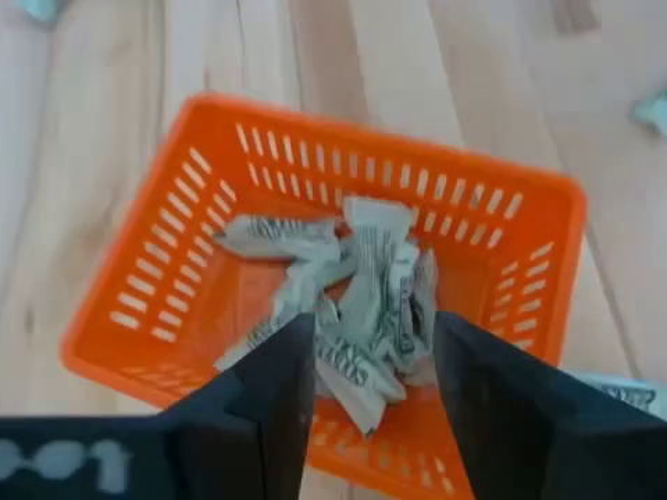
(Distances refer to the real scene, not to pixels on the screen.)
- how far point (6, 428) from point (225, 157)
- 17.5 centimeters.
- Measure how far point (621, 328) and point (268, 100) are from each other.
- 20.3 centimeters.
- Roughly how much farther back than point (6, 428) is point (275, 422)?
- 2.9 centimeters.
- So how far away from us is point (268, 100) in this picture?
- 24.6 centimeters.
